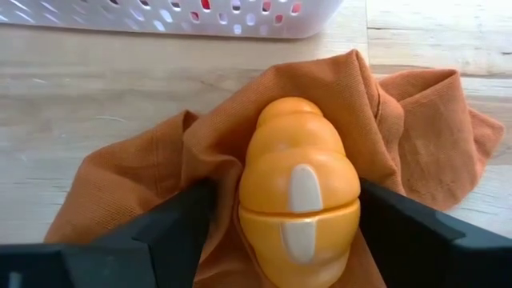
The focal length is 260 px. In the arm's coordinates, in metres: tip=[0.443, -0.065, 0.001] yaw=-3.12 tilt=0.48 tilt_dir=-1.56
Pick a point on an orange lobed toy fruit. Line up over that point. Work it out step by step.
Orange lobed toy fruit: pixel (298, 188)
Spot straight below the gripper: (286, 188)
Offset right in the picture ≈ 0.000 m
Offset up in the picture ≈ 0.002 m
Picture right, in the arm's axes = (cos(yaw), sin(yaw)) = (cos(-3.12), sin(-3.12)) = (-1.000, -0.022)
Picture up, in the arm's axes = (-sin(yaw), cos(yaw)) = (0.022, -1.000)
Move = offset right * picture right + offset up * picture up = 0.000 * (-1.000, -0.022) + 0.002 * (0.022, -1.000) = (0.000, -0.002) m
New position = tip + move = (0.443, -0.065) + (0.000, -0.002) = (0.443, -0.067) m
Length of the move = sqrt(0.000^2 + (-0.002)^2) = 0.002 m
Lined up already (within 0.02 m)? 0.002 < 0.02, so yes
